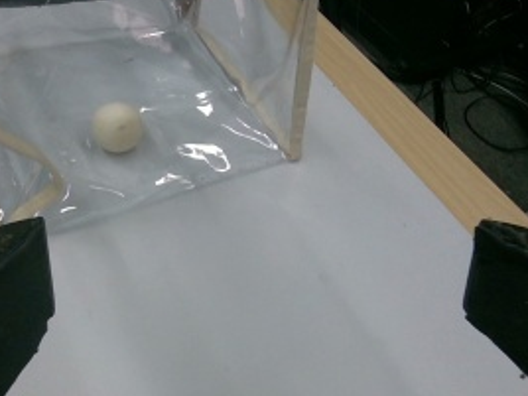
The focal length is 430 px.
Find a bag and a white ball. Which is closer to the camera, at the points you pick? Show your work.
Bag: pixel (119, 77), depth ≈ 39.6 cm
White ball: pixel (117, 121), depth ≈ 32.4 cm
Compare the depths: 32.4 < 39.6
Closer to the camera: white ball
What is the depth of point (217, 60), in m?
0.433
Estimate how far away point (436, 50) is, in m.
1.451
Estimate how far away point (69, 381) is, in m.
0.241
